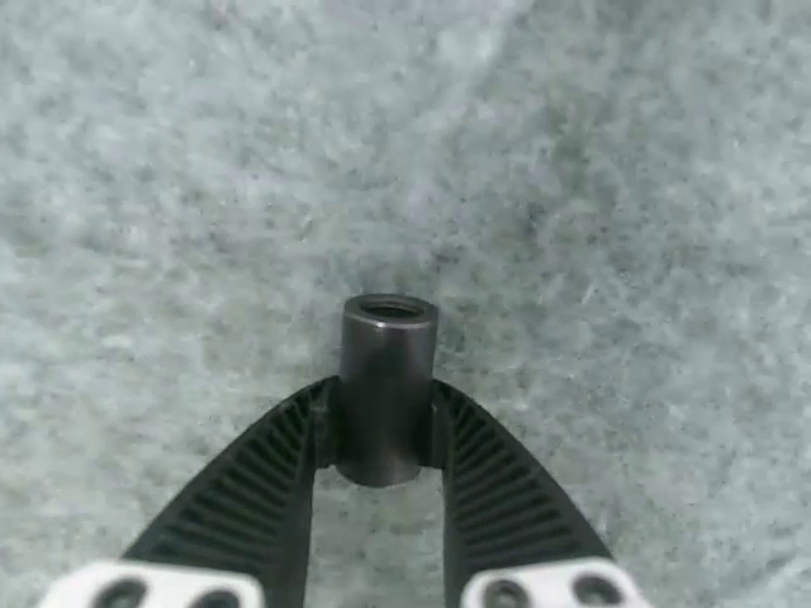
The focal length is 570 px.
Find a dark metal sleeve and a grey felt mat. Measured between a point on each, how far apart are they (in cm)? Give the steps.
Dark metal sleeve: at (388, 338), depth: about 10.9 cm
Grey felt mat: at (152, 190), depth: about 11.7 cm
Offset across the image: about 5.6 cm
Depth offset = 11.7 - 10.9 = 0.8 cm
Straight-line distance = sqrt(offset across the image^2 + depth offset^2) = sqrt(5.6^2 + 0.8^2) = 5.7 cm
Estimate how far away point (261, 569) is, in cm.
8.1
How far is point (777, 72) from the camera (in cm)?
12.1
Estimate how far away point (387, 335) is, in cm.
10.9
